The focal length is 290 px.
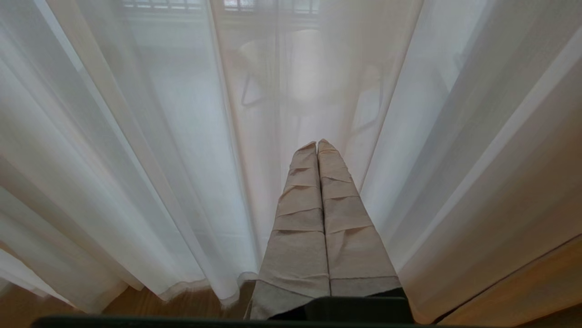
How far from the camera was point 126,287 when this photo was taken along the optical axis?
3.633 ft

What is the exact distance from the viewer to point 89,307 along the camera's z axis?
993mm

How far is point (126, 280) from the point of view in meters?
1.077

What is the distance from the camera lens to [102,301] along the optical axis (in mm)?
1035
